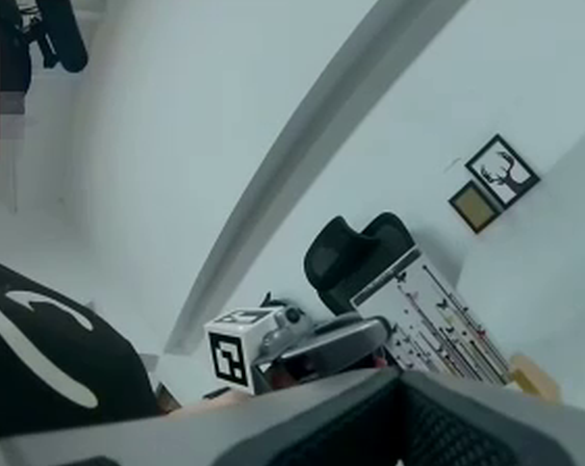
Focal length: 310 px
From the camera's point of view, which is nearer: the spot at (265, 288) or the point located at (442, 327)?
The point located at (442, 327).
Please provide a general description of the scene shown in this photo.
The photo shows a tilted view of an indoor space with pale walls and a long grey beam or strip running diagonally across it. Near the centre are a white cube bearing black square marker patterns, a dark chair-like object and a white panel decorated with thin stems, while two framed items hang on the wall to the right. Parts of a grey and black gripper fill the bottom edge, and a black item with white curved markings is visible at the left.
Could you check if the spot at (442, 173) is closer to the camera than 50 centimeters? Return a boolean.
False
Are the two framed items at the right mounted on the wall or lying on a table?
The two framed items are mounted on the wall.
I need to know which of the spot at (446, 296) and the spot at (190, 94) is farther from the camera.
The spot at (190, 94).
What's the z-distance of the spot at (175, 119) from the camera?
144.8 centimeters.
